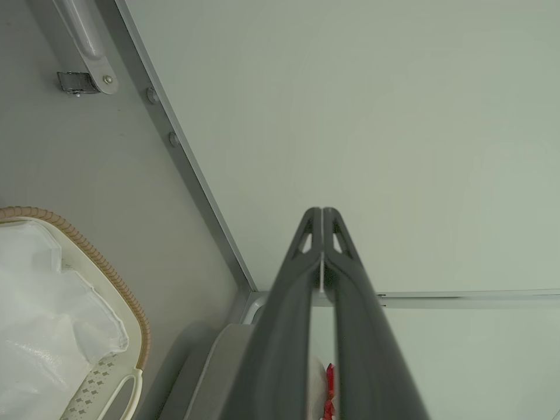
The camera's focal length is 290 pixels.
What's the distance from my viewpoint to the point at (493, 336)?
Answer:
It's roughly 32.8 in from the lens.
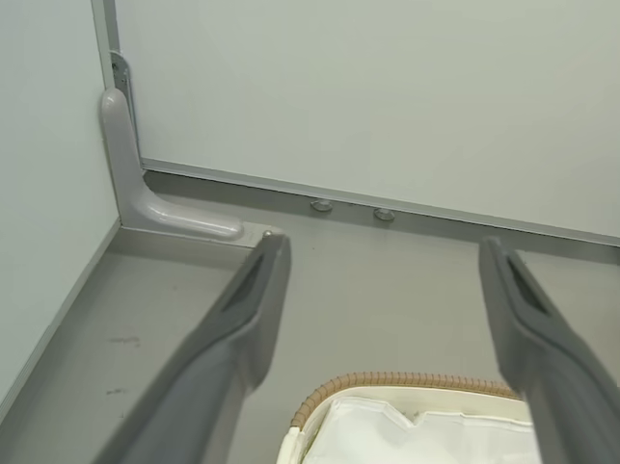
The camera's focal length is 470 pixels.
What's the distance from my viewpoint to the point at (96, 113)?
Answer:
It's roughly 20.5 in from the lens.
